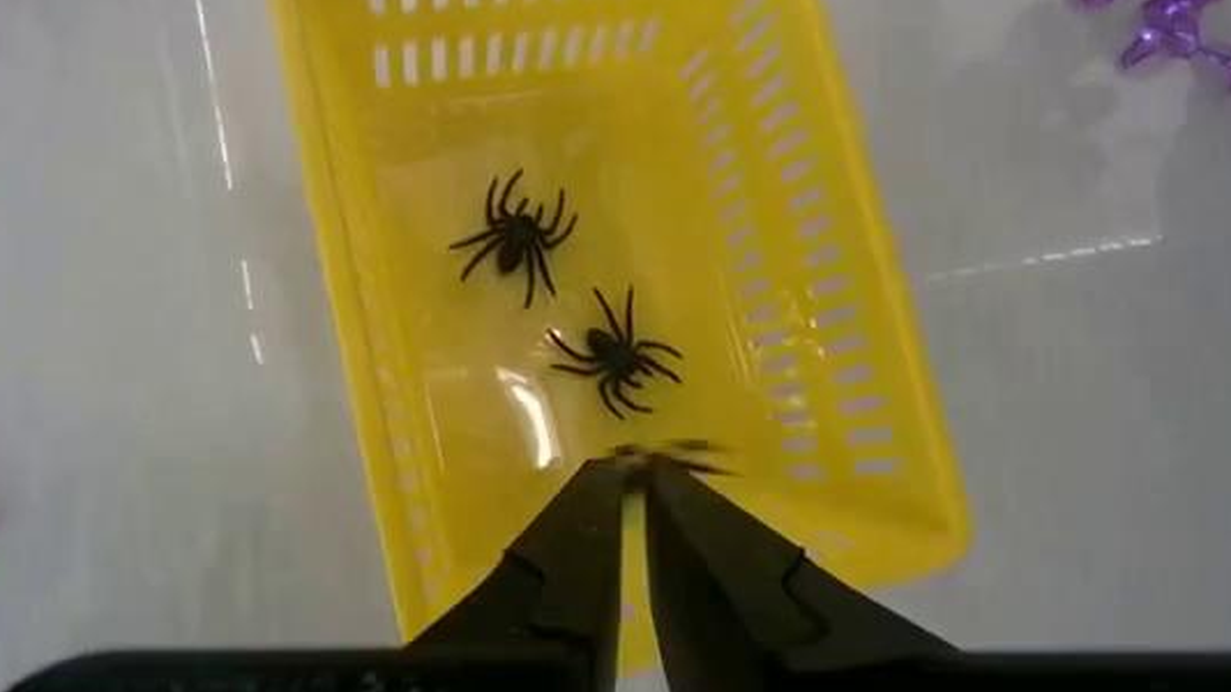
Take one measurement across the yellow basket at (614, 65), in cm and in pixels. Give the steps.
Physical size ≈ 11.2 cm
Edge pixels: (336, 312), (875, 199)
Size in the image = √((875 − 336)² + (312 − 199)²) = 551 px
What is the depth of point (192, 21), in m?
0.188
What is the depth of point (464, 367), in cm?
18.6
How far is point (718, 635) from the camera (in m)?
0.070
